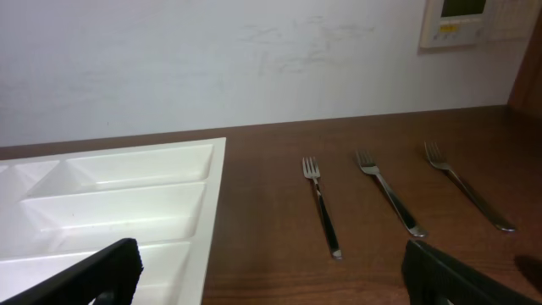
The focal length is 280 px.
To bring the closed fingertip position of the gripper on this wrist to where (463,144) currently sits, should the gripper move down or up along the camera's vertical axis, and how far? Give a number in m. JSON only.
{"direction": "up", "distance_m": 0.047}

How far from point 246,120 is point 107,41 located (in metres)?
0.324

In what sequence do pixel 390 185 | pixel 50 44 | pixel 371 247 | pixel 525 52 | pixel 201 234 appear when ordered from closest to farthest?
pixel 201 234
pixel 371 247
pixel 390 185
pixel 50 44
pixel 525 52

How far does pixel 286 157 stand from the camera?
19.42 inches

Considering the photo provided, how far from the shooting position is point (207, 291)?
27.4 centimetres

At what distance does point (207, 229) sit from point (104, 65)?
482 millimetres

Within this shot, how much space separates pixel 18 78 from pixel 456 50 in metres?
0.932

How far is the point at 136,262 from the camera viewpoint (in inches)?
3.70

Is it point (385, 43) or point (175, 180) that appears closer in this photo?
point (175, 180)

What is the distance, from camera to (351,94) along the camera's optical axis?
2.034 feet

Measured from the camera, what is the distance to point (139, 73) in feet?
1.908

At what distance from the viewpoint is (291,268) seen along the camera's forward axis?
0.289 metres

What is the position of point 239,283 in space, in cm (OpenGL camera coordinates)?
(-3.0, -13.5, -27.9)

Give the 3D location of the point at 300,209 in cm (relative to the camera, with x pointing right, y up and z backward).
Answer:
(4.2, -7.8, -36.8)

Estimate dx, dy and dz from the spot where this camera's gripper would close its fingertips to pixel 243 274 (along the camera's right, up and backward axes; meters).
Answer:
(-0.026, -0.094, -0.193)

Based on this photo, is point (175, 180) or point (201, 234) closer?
point (201, 234)

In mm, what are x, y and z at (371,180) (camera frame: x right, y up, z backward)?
(155, -44, -414)

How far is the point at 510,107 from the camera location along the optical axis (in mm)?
615

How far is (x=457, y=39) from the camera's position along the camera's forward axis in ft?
1.872

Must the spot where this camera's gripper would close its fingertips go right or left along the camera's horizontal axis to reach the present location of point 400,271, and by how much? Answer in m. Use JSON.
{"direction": "right", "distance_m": 0.134}

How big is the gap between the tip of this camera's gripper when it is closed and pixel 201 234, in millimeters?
193

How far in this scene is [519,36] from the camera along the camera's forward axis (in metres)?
0.575

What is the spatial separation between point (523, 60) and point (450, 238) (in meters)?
0.557

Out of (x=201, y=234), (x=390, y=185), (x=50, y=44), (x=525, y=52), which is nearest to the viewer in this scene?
(x=201, y=234)

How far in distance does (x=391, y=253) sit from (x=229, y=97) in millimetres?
451

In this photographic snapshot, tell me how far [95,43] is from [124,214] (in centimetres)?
38.5
